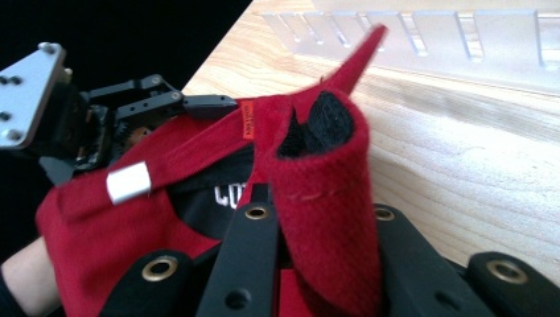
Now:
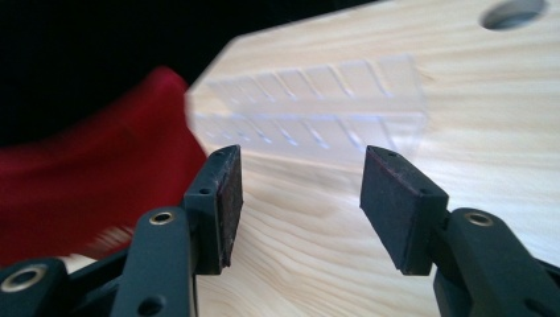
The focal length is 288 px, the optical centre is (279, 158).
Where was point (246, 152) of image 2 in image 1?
[339, 63]
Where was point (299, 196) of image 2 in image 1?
[416, 124]
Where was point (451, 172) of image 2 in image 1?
out of view
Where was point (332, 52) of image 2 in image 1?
out of view
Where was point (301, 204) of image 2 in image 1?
[420, 134]
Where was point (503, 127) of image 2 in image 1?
out of view
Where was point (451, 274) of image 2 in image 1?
on the gripper
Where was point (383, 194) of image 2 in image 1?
on the gripper
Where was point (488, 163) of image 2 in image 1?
out of view
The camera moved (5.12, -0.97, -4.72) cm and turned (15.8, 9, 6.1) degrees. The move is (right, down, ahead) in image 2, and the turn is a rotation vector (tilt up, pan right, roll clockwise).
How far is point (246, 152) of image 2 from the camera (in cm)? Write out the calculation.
Match in image 1: (339, 63)
Lens distortion: small
Without the rotation = (339, 63) rotated by (-15.8, -9, -6.1) degrees = (285, 144)
Parallax in x = 285 − 246 = 39 px
Pixels from centre = 285 − 279 = 6 px
Depth = (focal length × move right − pixels from centre × move ahead) / parallax = (288 × 5.12 − 6 × (-4.72)) / 39 = (1474.56 − (-28.32)) / 39 = 1502.88 / 39 = 38.5 cm
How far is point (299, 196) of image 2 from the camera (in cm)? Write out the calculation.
Match in image 1: (416, 124)
Lens distortion: small
Without the rotation = (416, 124) rotated by (-15.8, -9, -6.1) degrees = (364, 192)
Parallax in x = 364 − 299 = 65 px
Pixels from centre = 364 − 279 = 85 px
Depth = (focal length × move right − pixels from centre × move ahead) / parallax = (288 × 5.12 − 85 × (-4.72)) / 65 = (1474.56 − (-401.2)) / 65 = 1875.76 / 65 = 28.9 cm
